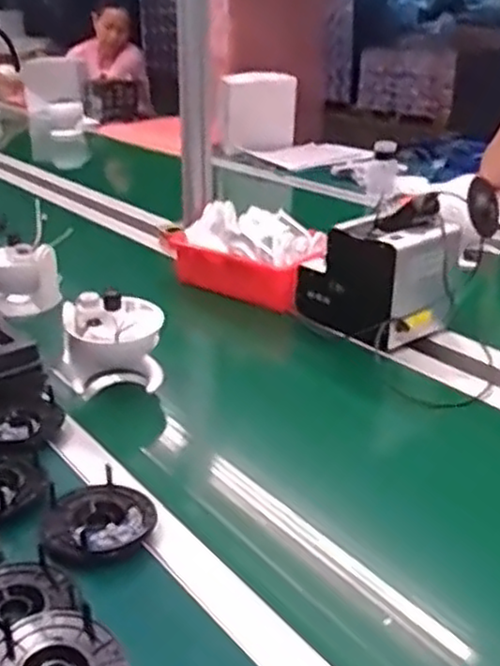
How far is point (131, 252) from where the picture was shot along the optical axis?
1297 millimetres

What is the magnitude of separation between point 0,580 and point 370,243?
0.63m

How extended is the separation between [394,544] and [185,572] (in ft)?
1.71

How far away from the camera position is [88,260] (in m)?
1.24

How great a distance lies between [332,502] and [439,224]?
42.8 cm

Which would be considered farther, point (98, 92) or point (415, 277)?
point (98, 92)

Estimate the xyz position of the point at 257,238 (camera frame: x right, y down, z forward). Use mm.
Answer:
(10, -144, 1146)

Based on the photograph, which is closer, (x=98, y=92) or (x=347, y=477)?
(x=347, y=477)

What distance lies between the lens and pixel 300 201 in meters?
2.12

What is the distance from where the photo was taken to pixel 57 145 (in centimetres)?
260.2

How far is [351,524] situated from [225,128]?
1.36 meters

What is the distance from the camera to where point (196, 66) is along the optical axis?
4.075 feet

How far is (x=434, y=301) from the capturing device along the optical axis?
3.293 ft

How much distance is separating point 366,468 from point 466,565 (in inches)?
8.19

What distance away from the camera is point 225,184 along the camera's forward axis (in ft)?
8.01

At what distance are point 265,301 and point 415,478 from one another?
34.1 centimetres

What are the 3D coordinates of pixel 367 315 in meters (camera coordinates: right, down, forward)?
(0.150, -0.021, 0.966)

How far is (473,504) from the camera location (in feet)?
3.53

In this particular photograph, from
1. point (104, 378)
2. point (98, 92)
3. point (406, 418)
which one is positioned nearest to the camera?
point (104, 378)

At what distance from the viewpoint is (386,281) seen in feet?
3.12

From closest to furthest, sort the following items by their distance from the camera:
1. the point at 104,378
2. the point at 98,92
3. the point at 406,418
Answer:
the point at 104,378
the point at 406,418
the point at 98,92

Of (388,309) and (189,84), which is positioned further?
(189,84)

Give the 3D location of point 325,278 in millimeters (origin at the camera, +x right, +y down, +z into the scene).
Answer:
(101, -74, 1025)
